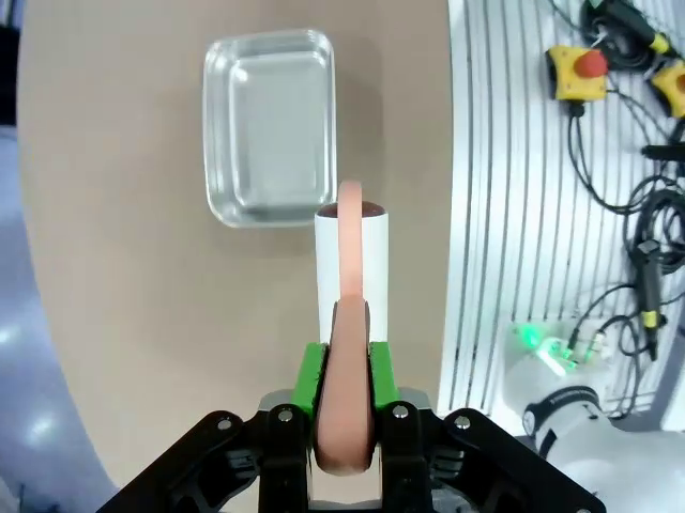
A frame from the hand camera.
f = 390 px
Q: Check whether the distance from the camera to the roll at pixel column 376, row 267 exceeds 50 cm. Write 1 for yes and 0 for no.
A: 0
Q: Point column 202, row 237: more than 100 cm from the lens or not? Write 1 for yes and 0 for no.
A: 0
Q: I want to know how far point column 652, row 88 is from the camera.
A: about 46.5 cm
